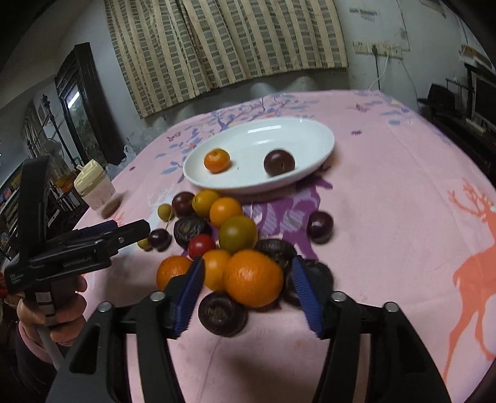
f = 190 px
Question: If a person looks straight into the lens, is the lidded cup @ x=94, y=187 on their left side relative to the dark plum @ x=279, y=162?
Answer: no

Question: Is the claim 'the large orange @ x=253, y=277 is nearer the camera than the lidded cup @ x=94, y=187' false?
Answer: no

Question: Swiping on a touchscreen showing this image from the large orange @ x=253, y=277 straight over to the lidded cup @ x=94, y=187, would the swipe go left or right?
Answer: left

